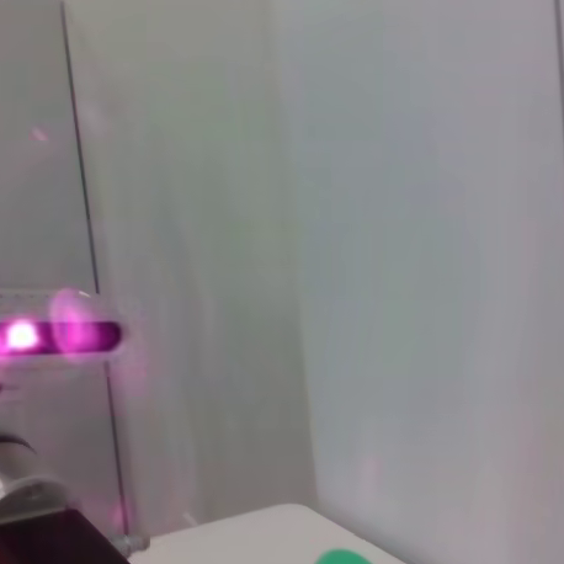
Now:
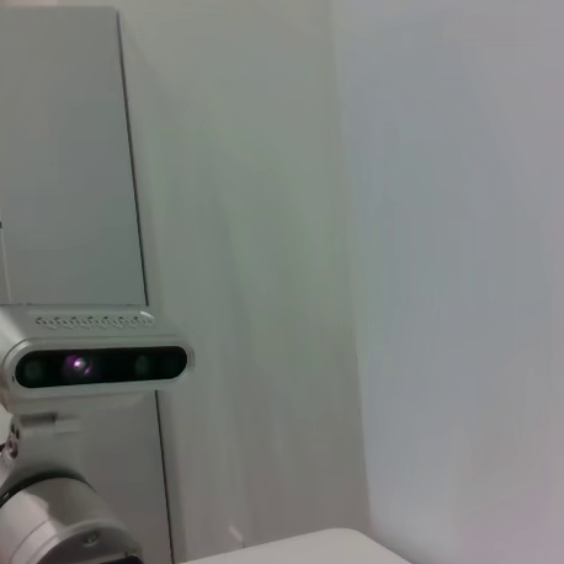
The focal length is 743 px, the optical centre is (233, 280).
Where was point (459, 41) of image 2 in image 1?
[390, 36]
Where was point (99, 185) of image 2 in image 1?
[46, 175]
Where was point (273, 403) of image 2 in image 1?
[224, 387]
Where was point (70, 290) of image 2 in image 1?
[19, 280]
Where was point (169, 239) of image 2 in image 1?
[118, 228]
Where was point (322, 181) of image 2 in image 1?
[267, 170]
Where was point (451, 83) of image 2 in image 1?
[383, 76]
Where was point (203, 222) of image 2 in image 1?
[152, 211]
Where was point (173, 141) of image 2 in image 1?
[120, 130]
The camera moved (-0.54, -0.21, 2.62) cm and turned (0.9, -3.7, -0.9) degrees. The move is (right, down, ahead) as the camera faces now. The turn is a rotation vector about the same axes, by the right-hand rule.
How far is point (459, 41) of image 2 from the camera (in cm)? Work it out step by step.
Same point in image 1: (390, 36)
Lens distortion: small
With the camera's turn undone = (390, 36) rotated by (-0.9, 3.7, 0.9) degrees = (444, 48)
Parallax in x = 444 - 459 = -15 px
Pixels from centre = 444 - 233 = 211 px
Depth = (focal length * move right - pixels from centre * move ahead) / parallax = (743 * (-0.54) - 211 * 2.62) / (-15) = (-401.22 - 552.82) / (-15) = -954.04 / (-15) = 63.6 cm
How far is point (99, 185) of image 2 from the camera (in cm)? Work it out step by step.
Same point in image 1: (46, 175)
Lens distortion: small
With the camera's turn undone = (46, 175) rotated by (-0.9, 3.7, 0.9) degrees = (98, 186)
Parallax in x = 98 - 99 = -1 px, too small to triangulate
Estimated depth: about 214.3 cm
